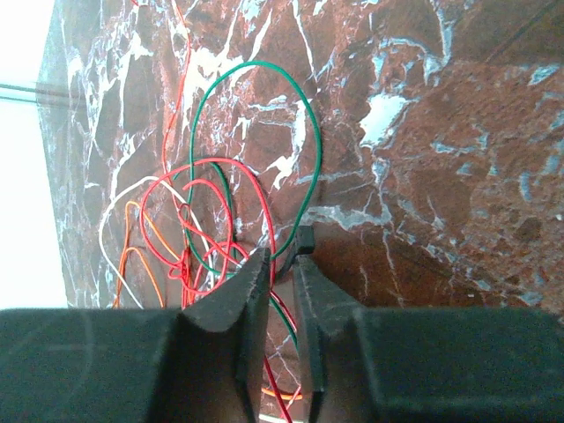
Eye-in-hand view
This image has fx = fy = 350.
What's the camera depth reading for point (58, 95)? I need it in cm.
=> 46.6 cm
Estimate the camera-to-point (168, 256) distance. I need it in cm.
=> 25.0 cm
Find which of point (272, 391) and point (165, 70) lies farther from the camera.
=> Point (165, 70)
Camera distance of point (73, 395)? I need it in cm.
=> 2.9 cm
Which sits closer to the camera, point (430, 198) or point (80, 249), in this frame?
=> Point (430, 198)
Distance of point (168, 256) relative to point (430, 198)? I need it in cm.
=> 19.5 cm
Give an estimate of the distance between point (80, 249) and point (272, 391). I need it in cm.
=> 36.8 cm
